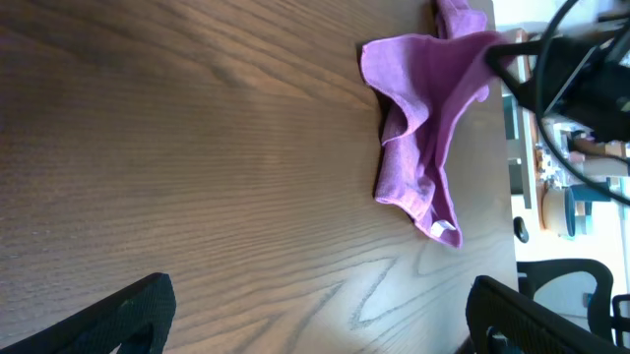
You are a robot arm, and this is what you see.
### Could you tell me how far to the left or right the cloth at x=424, y=128 is from the fingers? In inches, please. No need to be exact.
right 6

### How far would my fingertips travel in a straight line to get to the tag at x=444, y=228? In inches, please. No need to be exact. Just the number.
16

### Is the cloth at x=424, y=128 beyond where the jaws end up after a 9.3 inches advance along their pointing direction? Reply YES or NO.
YES

